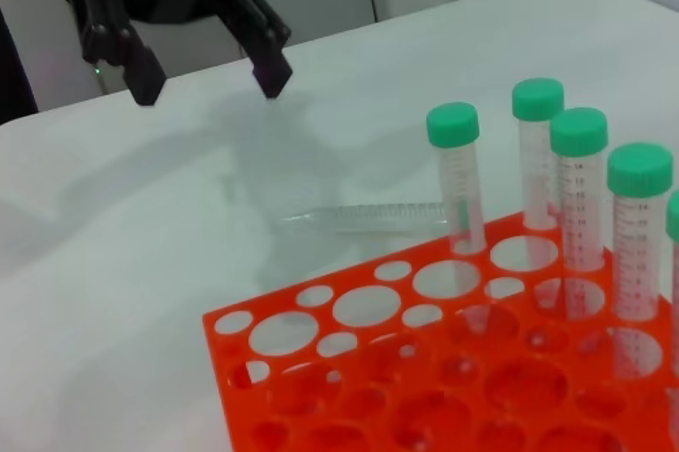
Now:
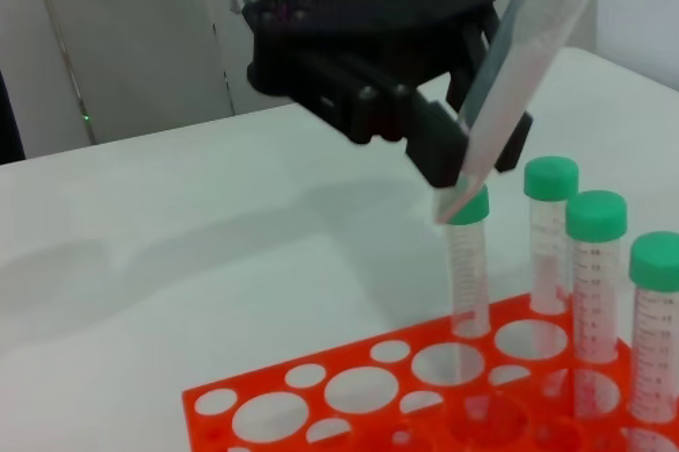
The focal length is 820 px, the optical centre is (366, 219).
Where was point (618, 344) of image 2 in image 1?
[604, 252]
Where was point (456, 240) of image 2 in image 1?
[450, 164]
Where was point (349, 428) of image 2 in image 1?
[356, 340]
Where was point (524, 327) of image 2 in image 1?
[519, 243]
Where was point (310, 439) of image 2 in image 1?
[320, 351]
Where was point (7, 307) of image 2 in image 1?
[34, 249]
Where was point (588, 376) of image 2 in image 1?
[578, 284]
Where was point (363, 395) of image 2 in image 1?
[368, 312]
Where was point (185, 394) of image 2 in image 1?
[205, 317]
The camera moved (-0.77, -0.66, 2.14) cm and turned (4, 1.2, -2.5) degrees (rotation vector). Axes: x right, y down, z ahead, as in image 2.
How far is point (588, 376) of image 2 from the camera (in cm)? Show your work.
Same point in image 1: (578, 284)
Lens distortion: small
Without the rotation = (578, 284) rotated by (-4, -1.2, 2.5) degrees = (557, 350)
Parallax in x = 557 − 588 = -31 px
Pixels from centre = 557 − 366 = 191 px
Depth = (focal length × move right − pixels from centre × move ahead) / parallax = (820 × (-0.77) − 191 × 2.14) / (-31) = (-631.4 − 408.74) / (-31) = -1040.14 / (-31) = 33.6 cm
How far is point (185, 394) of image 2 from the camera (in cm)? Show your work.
Same point in image 1: (205, 317)
Lens distortion: small
Without the rotation = (205, 317) rotated by (-4, -1.2, 2.5) degrees = (180, 369)
Parallax in y = 369 − 394 = -25 px
Pixels from centre = 369 − 219 = 150 px
Depth = (focal length × move down − pixels from centre × move ahead) / parallax = (820 × (-0.66) − 150 × 2.14) / (-25) = (-541.2 − 321) / (-25) = -862.2 / (-25) = 34.5 cm
